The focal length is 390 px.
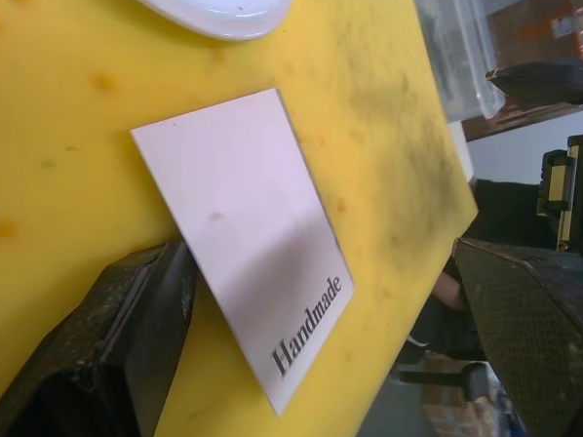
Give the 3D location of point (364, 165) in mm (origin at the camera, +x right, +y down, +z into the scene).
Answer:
(37, -26, 196)

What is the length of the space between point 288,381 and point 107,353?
0.063m

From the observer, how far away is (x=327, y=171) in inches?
6.32

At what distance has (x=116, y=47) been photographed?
9.6cm

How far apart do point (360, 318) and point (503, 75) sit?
131 millimetres

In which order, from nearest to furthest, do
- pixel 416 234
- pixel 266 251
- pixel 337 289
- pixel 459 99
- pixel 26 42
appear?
1. pixel 26 42
2. pixel 266 251
3. pixel 337 289
4. pixel 416 234
5. pixel 459 99

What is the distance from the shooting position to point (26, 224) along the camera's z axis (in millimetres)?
75

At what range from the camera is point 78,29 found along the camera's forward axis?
0.294 ft

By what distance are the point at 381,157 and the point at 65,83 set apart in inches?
6.47

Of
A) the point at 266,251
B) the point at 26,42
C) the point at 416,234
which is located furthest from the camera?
the point at 416,234

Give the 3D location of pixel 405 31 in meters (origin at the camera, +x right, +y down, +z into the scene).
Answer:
(0.088, -0.144, 0.298)

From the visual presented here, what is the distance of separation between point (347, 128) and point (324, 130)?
0.084 ft

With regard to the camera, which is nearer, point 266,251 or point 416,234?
point 266,251

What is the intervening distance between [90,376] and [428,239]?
235 mm

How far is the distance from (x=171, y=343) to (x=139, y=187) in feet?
0.123

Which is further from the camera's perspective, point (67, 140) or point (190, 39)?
point (190, 39)

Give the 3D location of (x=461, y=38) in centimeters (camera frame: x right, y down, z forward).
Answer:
(16.8, -17.8, 38.2)

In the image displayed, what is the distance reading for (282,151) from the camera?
0.127m

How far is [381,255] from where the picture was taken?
19.4 cm

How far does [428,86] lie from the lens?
0.333 m

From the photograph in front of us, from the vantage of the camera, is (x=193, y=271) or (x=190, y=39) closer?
(x=193, y=271)

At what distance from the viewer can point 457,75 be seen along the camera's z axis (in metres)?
0.396

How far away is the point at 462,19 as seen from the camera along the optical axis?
376mm
